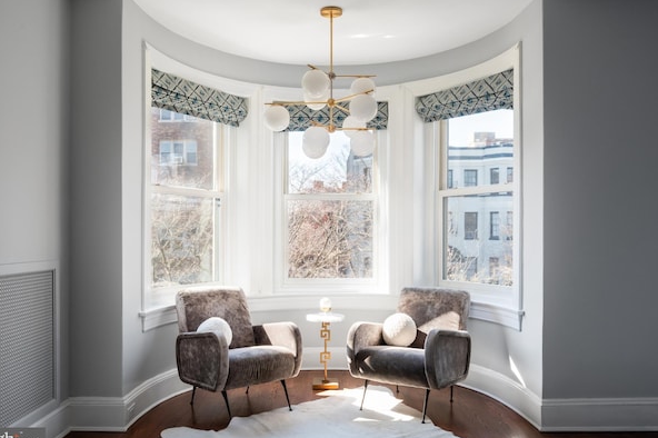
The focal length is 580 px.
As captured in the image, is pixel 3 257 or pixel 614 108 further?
pixel 614 108

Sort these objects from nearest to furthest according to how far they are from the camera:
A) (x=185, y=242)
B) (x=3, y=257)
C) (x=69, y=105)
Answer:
1. (x=3, y=257)
2. (x=69, y=105)
3. (x=185, y=242)

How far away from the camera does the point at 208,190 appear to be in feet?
15.7

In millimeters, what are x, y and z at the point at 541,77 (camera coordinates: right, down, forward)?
(1332, -887, 3607)

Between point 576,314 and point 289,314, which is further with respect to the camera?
point 289,314

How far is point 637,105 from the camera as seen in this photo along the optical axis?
3.57 m

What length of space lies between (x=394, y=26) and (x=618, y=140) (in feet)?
5.56

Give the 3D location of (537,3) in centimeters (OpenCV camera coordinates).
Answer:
(132, -136, 365)

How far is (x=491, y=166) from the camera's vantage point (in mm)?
4531

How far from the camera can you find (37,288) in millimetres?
3170

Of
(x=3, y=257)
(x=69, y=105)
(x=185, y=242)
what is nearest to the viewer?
(x=3, y=257)

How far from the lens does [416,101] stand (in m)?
4.97

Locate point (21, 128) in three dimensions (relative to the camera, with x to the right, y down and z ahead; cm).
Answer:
(-161, -47, 299)

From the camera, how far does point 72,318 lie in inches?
139

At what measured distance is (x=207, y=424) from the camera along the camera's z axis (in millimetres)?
3603

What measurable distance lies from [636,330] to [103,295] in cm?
328

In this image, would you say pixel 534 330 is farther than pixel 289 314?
No

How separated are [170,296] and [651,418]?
3368 mm

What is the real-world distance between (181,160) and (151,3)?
1.24 meters

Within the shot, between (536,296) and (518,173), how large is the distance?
0.87 m

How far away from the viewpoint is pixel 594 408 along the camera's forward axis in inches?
140

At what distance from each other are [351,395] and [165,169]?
2204 millimetres

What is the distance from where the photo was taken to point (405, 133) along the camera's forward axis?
4.97m
